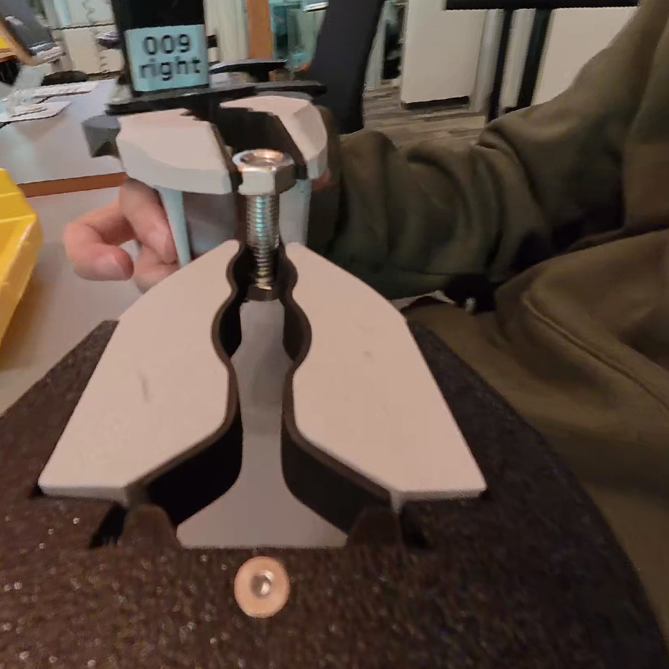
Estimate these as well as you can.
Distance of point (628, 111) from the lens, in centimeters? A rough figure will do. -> approximately 32 cm
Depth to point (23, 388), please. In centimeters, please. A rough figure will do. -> approximately 30 cm
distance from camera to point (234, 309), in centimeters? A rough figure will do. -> approximately 10 cm
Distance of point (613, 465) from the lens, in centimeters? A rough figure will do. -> approximately 20 cm
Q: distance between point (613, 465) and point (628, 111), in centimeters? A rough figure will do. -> approximately 25 cm
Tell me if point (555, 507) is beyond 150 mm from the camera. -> no
